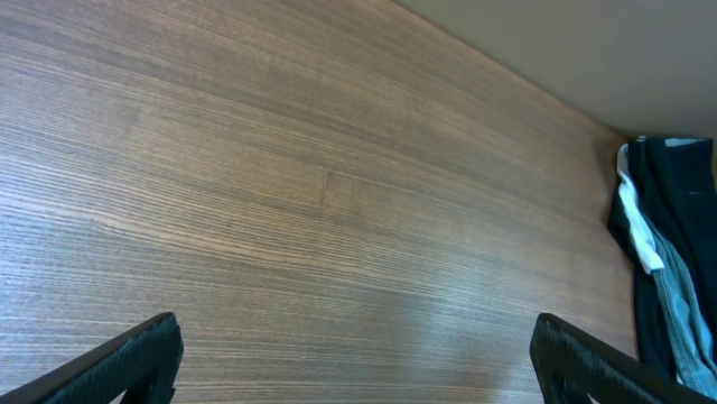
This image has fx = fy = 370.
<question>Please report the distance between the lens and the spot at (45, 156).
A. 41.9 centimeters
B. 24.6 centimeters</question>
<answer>B.</answer>
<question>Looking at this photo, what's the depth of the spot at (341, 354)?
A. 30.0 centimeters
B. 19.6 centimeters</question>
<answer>A.</answer>
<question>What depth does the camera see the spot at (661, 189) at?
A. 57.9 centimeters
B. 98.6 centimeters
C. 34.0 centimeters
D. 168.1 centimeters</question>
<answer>A.</answer>
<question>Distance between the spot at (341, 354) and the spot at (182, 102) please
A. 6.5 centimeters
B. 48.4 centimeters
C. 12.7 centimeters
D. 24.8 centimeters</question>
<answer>D.</answer>
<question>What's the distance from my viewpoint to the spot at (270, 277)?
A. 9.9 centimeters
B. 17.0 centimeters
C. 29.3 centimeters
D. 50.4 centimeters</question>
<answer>C.</answer>
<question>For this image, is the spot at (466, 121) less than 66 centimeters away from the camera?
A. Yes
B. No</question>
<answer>A.</answer>
